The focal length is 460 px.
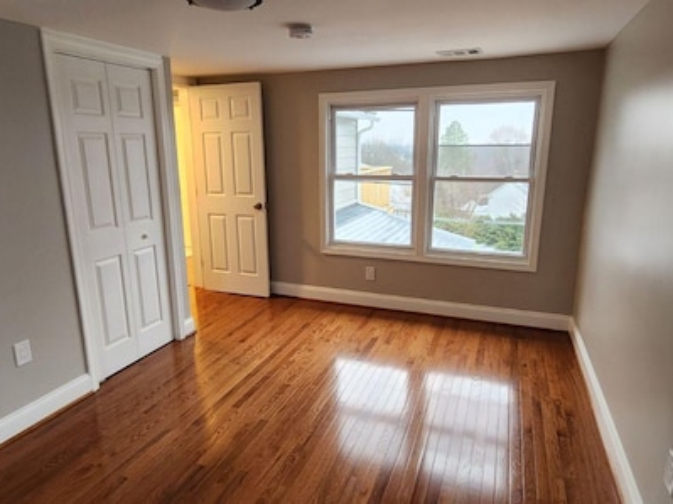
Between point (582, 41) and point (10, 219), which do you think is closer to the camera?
point (10, 219)

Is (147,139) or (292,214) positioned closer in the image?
(147,139)

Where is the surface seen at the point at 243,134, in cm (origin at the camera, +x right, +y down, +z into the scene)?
(-83, -105, 408)

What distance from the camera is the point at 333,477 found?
2045 mm

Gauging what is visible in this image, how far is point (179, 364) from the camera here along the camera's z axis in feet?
10.2

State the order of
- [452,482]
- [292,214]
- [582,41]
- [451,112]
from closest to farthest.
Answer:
[452,482], [582,41], [451,112], [292,214]

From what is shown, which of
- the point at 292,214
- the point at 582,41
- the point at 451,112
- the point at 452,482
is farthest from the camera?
the point at 292,214

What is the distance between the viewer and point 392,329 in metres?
3.71

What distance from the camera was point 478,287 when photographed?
384cm

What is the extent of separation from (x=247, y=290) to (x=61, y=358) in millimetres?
2066

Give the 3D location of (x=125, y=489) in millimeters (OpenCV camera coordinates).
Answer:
(-913, 1027, 1978)

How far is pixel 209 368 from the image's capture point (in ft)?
10.1

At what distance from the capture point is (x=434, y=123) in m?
3.69

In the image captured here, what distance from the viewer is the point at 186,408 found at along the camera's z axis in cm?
259

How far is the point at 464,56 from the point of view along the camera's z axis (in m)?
3.32

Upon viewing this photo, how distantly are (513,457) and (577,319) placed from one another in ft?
5.18

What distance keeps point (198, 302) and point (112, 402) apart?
1727 mm

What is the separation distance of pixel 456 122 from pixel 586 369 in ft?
6.57

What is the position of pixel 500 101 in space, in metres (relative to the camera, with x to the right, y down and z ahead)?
(1.23, -1.13, 3.51)

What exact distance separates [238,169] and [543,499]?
336 centimetres

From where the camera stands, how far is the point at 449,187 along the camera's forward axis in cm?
379

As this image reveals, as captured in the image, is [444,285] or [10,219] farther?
[444,285]

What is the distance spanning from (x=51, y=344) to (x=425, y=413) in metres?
2.09
